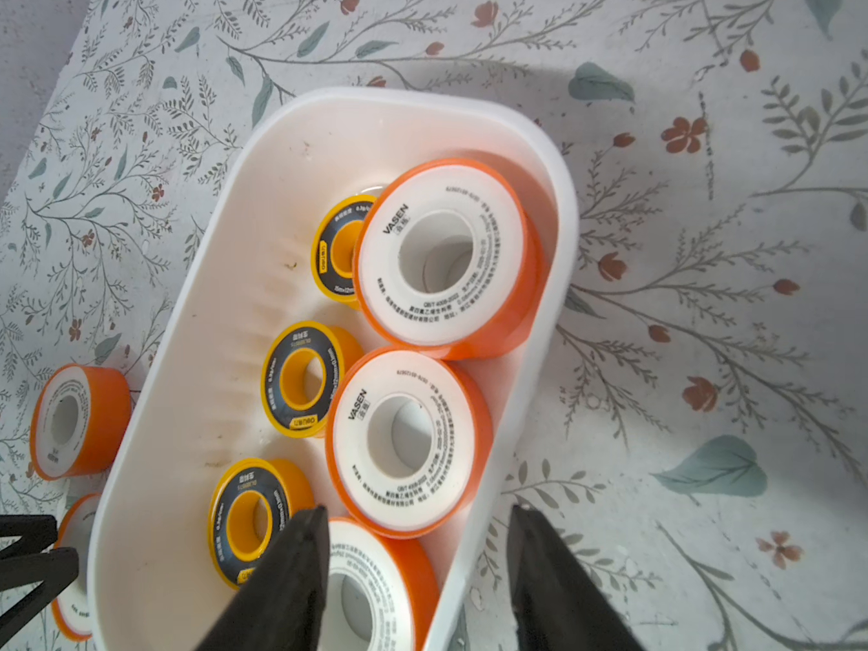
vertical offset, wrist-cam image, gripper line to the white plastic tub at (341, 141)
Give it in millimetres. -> 53 mm up
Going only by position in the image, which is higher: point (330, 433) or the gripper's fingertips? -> Point (330, 433)
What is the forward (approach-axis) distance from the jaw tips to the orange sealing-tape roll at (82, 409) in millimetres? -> 163 mm
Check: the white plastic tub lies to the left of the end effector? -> Yes
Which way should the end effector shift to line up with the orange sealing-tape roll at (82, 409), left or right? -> Left
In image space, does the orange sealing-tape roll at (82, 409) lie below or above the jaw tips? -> Above
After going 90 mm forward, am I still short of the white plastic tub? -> Yes
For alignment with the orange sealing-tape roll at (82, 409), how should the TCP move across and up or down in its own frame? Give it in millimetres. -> 226 mm left and 110 mm down
